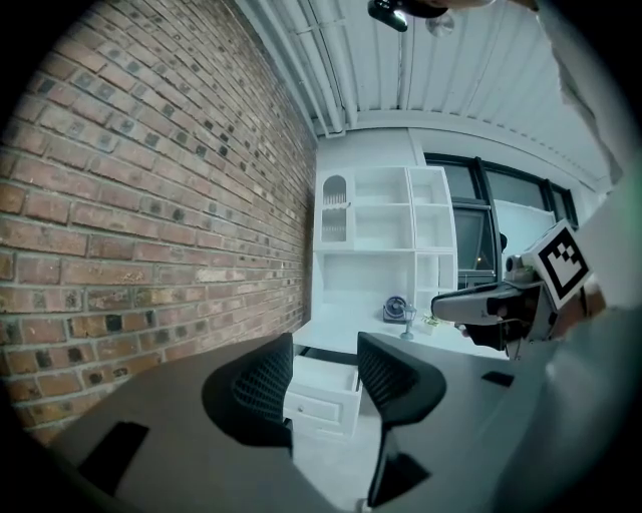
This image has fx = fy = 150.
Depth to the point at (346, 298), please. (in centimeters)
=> The camera is 130 centimeters from the point at (346, 298).
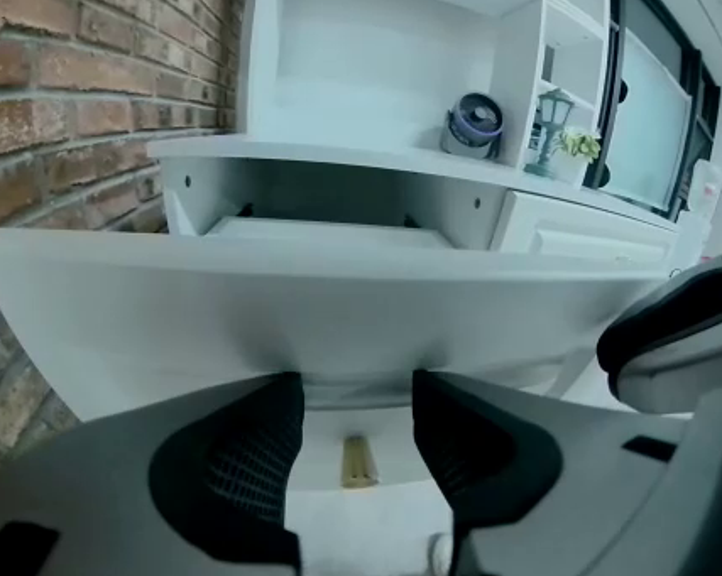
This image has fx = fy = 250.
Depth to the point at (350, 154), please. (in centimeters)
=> The camera is 21 centimeters from the point at (350, 154).
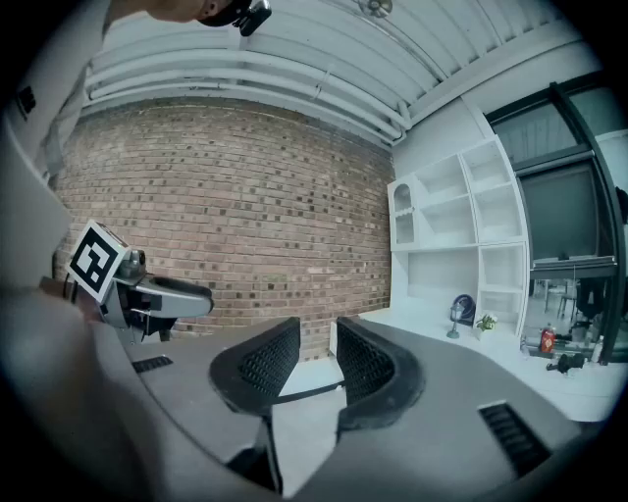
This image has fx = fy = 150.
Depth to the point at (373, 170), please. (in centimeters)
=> The camera is 144 centimeters from the point at (373, 170).
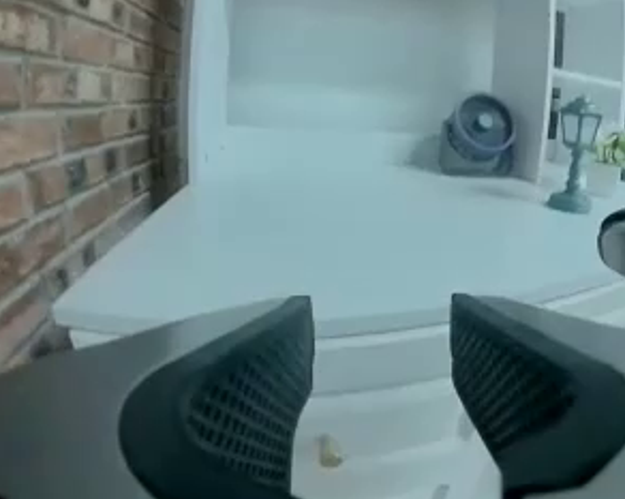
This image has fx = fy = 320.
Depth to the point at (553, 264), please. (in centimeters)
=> The camera is 29 centimeters from the point at (553, 264).
